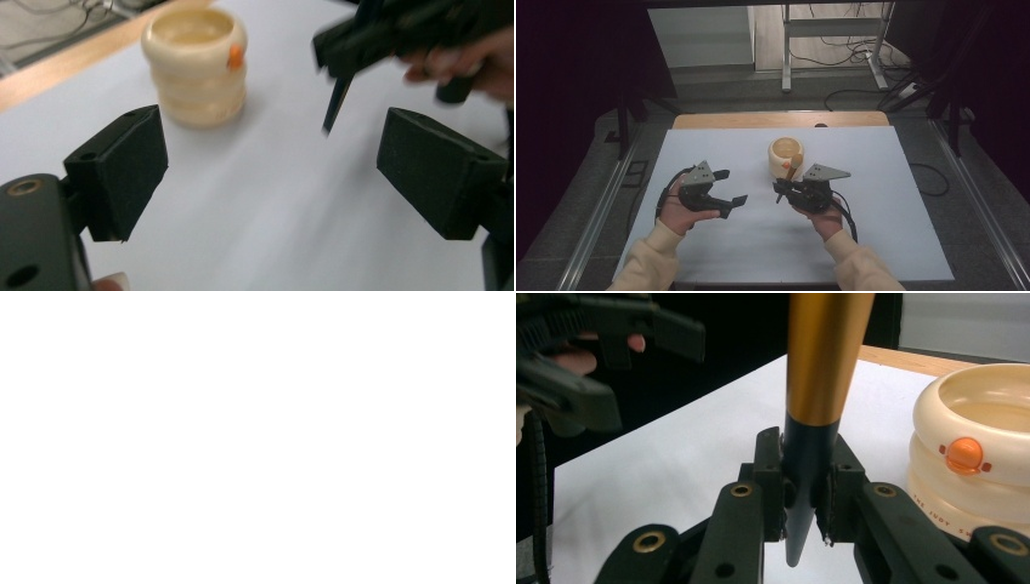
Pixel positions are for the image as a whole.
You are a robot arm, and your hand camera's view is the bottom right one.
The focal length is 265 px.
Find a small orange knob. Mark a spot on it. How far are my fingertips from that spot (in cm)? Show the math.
Where the fingertips would meet: pixel (793, 453), depth ≈ 11.2 cm
Small orange knob: pixel (963, 454), depth ≈ 14.3 cm
Ahead = object depth - fingertip depth = 14.3 - 11.2 = 3.1 cm
Right of the fingertips ≈ 9.6 cm
Down from the fingertips ≈ 0.3 cm
Distance = √(ahead² + right² + down²) = √(3.1² + 9.6² + 0.3²) = 10.1 cm
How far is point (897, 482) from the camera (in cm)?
24.5
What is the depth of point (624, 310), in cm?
17.2
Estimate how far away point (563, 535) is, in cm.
28.6
